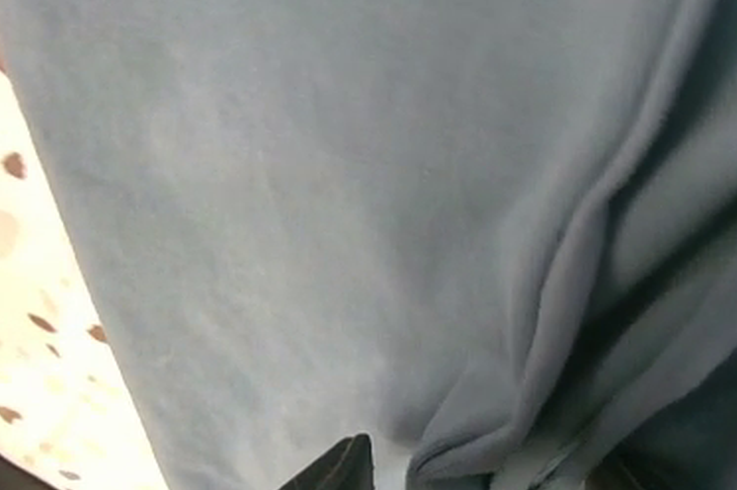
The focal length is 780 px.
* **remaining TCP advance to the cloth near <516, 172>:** 0.4 inches
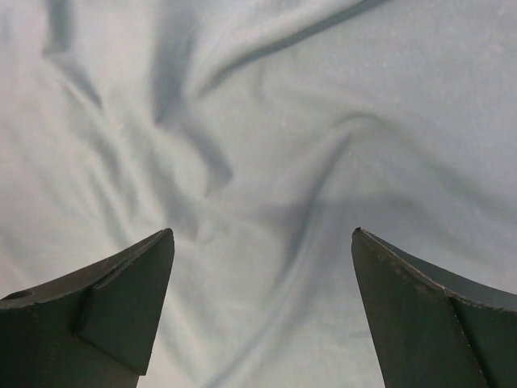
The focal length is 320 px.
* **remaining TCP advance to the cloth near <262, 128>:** 3.2 inches
